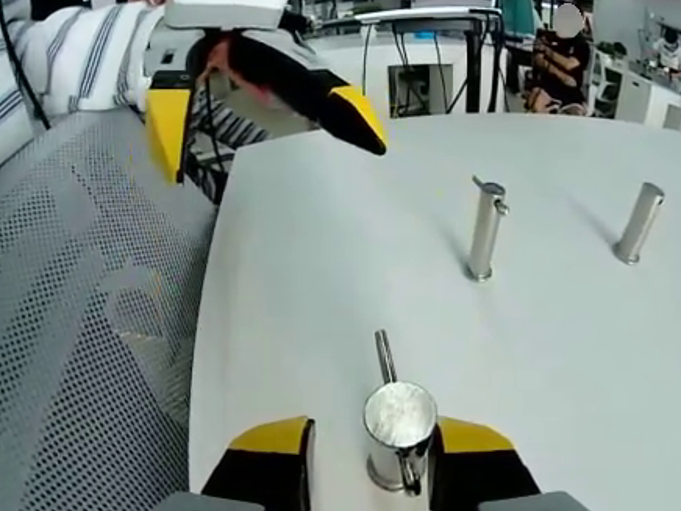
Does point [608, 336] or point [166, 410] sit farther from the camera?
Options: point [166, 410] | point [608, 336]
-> point [166, 410]
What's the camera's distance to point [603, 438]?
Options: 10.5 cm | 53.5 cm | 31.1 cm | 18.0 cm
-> 10.5 cm
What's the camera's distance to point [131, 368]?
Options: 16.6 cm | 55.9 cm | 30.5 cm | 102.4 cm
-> 16.6 cm
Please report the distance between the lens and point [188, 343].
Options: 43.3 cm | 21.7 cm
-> 21.7 cm
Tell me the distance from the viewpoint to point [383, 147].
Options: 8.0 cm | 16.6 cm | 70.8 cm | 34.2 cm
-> 16.6 cm
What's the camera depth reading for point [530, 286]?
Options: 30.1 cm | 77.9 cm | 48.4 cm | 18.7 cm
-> 18.7 cm
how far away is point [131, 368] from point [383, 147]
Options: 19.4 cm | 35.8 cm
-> 19.4 cm
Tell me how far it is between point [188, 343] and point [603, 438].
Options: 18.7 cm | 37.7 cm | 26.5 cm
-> 26.5 cm
